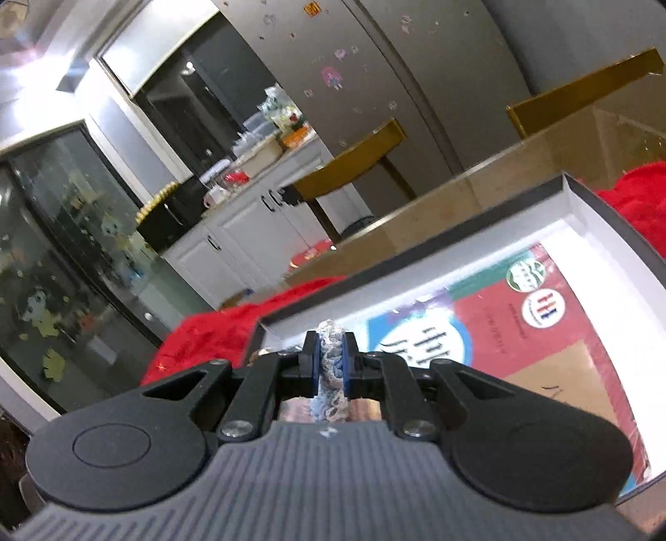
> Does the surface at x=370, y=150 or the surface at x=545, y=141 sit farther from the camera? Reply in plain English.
That's the surface at x=370, y=150.
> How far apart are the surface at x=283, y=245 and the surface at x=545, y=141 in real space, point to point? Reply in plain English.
Straight line: 165.6 cm.
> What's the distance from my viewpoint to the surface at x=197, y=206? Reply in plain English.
About 188.2 cm.
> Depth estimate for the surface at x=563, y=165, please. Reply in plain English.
Depth: 27.4 cm.
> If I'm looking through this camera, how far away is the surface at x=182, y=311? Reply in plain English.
212.7 cm from the camera.
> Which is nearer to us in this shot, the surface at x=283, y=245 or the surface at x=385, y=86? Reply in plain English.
the surface at x=385, y=86
